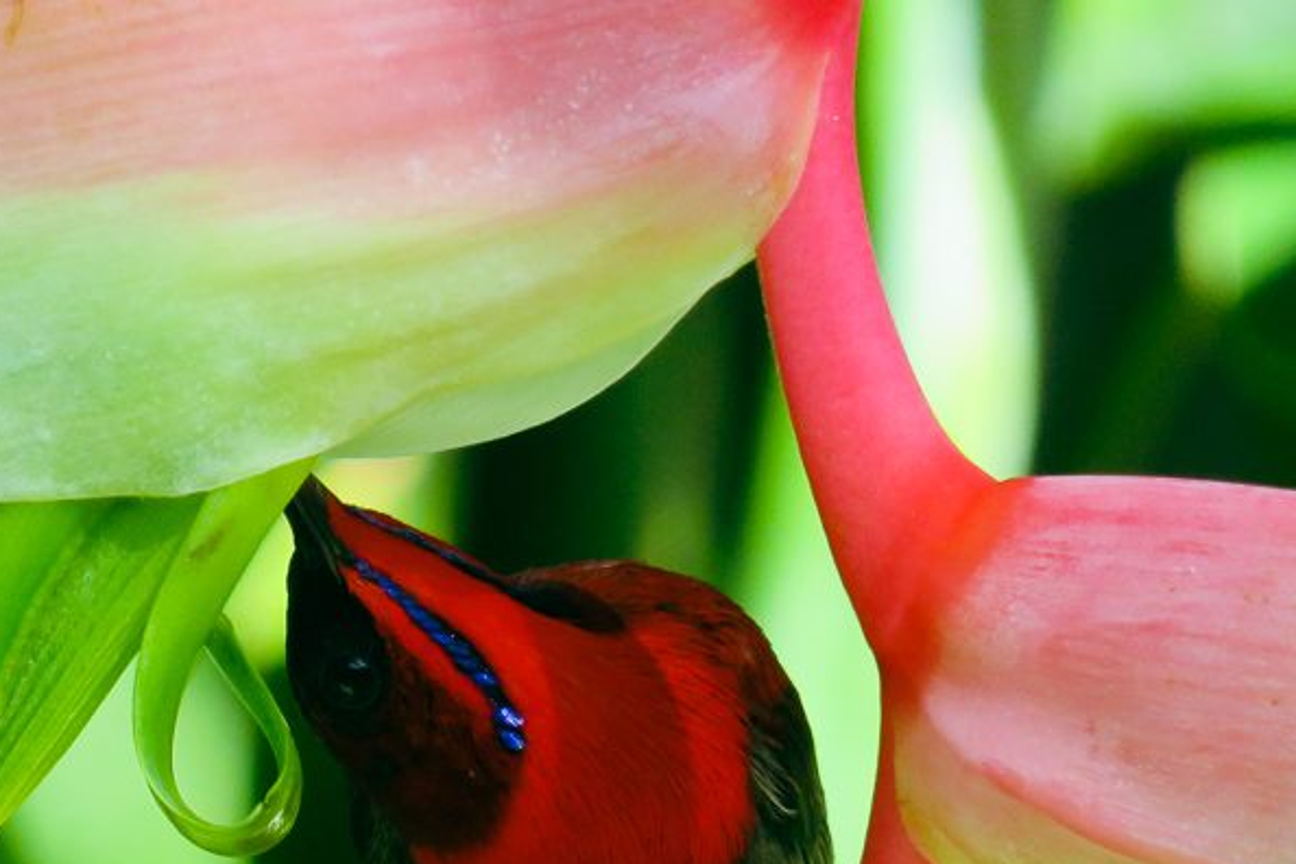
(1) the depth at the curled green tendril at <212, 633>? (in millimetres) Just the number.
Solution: 309
